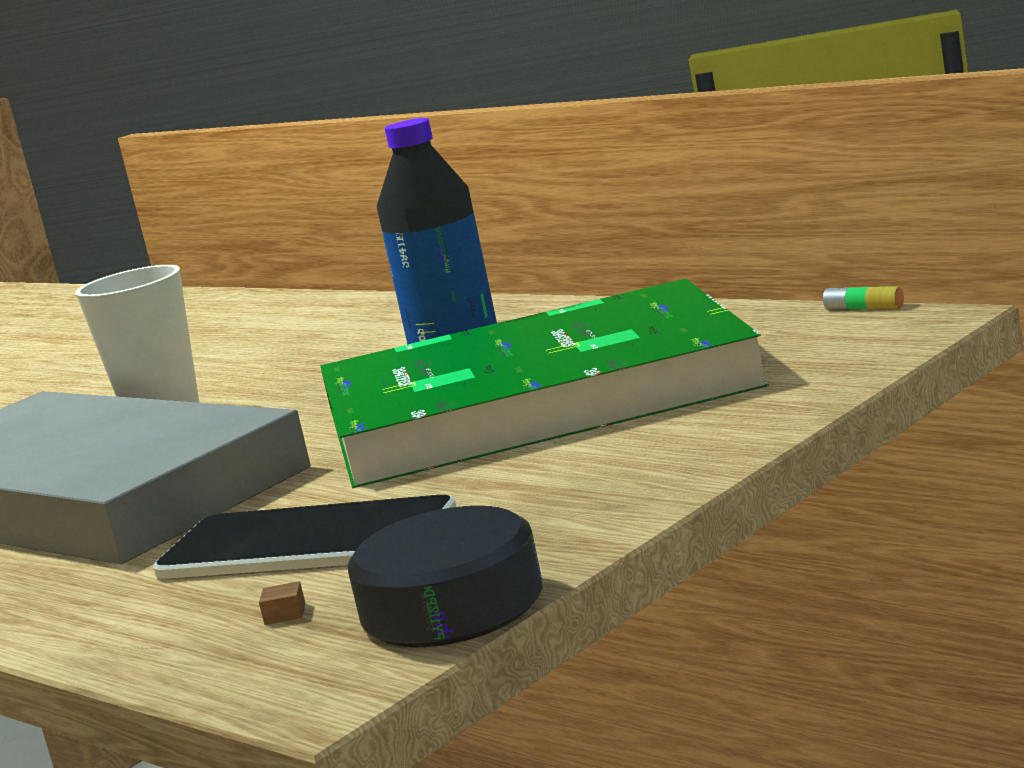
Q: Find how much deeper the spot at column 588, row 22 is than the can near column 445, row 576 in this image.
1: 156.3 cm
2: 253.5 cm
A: 2: 253.5 cm
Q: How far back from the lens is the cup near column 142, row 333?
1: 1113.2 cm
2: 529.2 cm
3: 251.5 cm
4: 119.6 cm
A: 4: 119.6 cm
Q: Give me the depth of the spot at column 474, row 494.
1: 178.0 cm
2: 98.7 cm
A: 2: 98.7 cm
